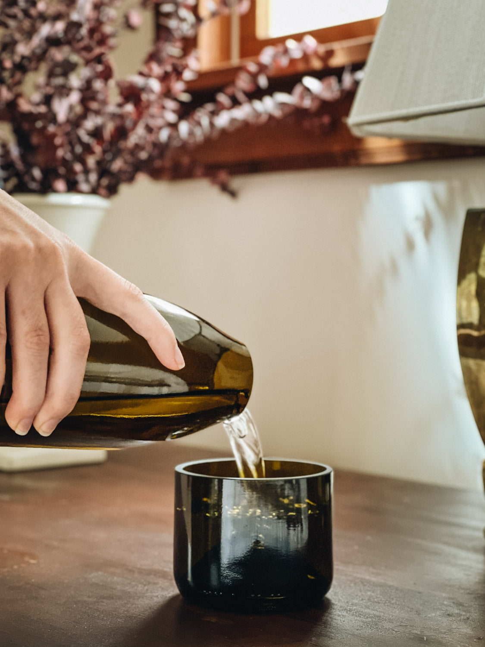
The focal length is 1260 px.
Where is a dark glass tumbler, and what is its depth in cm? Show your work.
Location: (253, 535)
Edge pixels: (174, 531), (331, 539)
Span in the image = sqrt((331 - 174)^2 + (539 - 531)^2) = 157 px
Actual span: about 7.4 cm
Distance from the camera = focal length * actual span / span in the image = 1260 * 7.4 / 157 = 59.4 cm
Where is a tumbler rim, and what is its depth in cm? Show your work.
Location: (251, 478)
Edge pixels: (175, 469), (333, 470)
Span in the image = sqrt((333 - 175)^2 + (470 - 469)^2) = 158 px
Actual span: about 7.8 cm
Distance from the camera = focal length * actual span / span in the image = 1260 * 7.8 / 158 = 62.2 cm
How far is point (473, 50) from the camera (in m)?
0.655
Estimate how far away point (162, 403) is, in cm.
59.0
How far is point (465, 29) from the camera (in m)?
0.661
